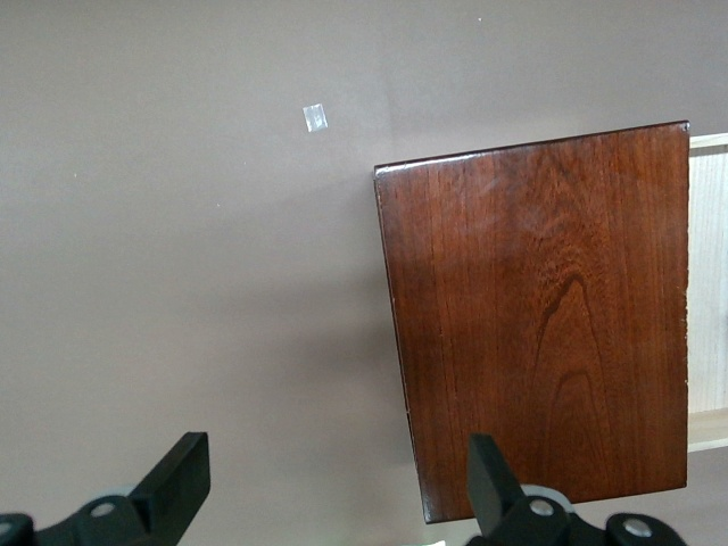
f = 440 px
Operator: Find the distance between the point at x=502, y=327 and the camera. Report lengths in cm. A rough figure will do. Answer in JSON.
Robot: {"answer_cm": 38}
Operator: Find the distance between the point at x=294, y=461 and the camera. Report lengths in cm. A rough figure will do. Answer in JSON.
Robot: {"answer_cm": 64}
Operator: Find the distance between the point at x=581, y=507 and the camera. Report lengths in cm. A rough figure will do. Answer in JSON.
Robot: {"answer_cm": 66}
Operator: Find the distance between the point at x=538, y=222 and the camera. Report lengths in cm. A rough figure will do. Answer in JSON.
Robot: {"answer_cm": 37}
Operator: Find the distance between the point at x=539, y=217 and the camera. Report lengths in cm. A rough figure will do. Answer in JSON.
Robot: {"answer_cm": 36}
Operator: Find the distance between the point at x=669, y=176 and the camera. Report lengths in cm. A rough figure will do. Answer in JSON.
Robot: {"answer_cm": 36}
